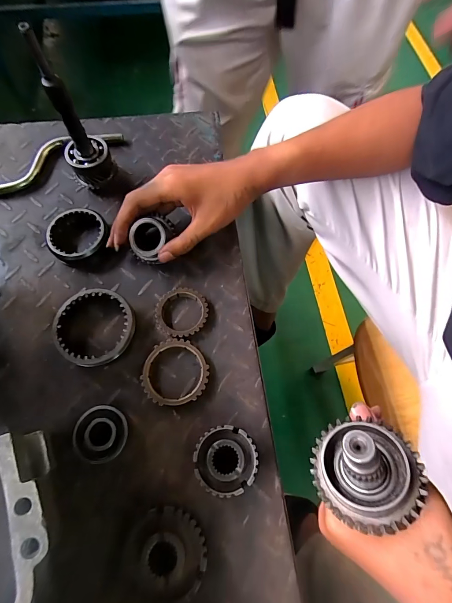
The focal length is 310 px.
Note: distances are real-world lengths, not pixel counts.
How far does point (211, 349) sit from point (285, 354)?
2.375ft

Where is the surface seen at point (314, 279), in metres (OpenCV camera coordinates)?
(0.325, -0.082, 1.150)

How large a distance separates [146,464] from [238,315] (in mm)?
172

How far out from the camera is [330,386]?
3.271 ft

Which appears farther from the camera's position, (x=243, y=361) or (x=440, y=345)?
(x=440, y=345)

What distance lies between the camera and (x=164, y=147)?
443 millimetres

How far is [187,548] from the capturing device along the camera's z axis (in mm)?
252

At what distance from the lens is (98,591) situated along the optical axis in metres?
0.26

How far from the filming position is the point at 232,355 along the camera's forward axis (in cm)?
33.2

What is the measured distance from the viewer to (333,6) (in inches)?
19.56

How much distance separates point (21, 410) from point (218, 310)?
221 millimetres

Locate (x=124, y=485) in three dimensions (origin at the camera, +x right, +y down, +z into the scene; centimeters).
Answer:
(-9.2, 16.7, 28.3)

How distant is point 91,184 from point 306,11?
0.45 meters

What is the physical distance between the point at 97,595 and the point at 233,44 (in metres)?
0.76

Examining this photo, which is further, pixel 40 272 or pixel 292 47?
pixel 292 47

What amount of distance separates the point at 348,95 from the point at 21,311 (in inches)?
25.86

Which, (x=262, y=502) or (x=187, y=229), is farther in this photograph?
(x=187, y=229)

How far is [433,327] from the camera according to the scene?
18.24 inches

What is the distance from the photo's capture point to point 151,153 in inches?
17.30

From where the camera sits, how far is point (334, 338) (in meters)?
1.07

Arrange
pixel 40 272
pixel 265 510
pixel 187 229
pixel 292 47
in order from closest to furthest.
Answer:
1. pixel 265 510
2. pixel 187 229
3. pixel 40 272
4. pixel 292 47

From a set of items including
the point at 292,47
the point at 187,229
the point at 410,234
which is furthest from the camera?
the point at 292,47

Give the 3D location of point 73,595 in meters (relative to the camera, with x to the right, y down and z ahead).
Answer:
(-0.124, 0.239, 0.254)
